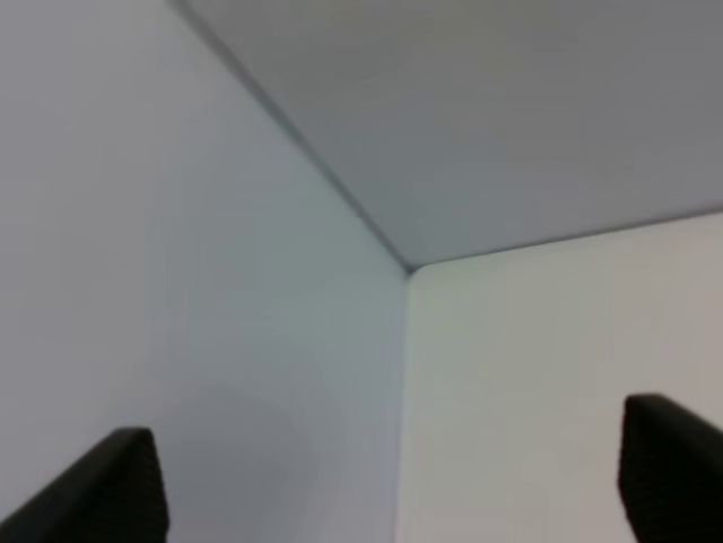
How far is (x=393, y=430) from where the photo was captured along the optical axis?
2.377ft

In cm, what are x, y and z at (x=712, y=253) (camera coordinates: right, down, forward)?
(34.4, -1.4, 67.6)

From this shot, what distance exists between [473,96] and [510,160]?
0.09m

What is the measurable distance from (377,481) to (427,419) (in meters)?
0.08

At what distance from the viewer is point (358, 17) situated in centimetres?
53.0

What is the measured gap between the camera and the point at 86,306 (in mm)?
409

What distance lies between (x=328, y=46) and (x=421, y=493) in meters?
0.42

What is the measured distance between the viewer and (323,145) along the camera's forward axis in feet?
2.22

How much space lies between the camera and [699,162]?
2.061 ft

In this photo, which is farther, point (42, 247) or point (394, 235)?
point (394, 235)

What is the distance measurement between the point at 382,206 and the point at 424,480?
290 millimetres

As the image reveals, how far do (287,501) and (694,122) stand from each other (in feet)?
1.51

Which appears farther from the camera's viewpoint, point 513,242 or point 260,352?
point 513,242

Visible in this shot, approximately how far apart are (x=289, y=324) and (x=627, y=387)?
31.8 cm

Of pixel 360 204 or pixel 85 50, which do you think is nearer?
pixel 85 50

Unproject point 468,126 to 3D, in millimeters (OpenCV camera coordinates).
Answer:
(99, -128, 624)

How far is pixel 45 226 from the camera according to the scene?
39.5 centimetres

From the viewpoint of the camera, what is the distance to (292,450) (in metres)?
0.57

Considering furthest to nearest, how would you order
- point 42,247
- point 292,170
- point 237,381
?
point 292,170 → point 237,381 → point 42,247

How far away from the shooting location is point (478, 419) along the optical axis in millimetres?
692

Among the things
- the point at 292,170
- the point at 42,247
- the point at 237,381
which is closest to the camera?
the point at 42,247

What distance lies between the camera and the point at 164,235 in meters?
0.48

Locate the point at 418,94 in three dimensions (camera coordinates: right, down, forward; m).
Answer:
(0.052, -0.150, 0.596)
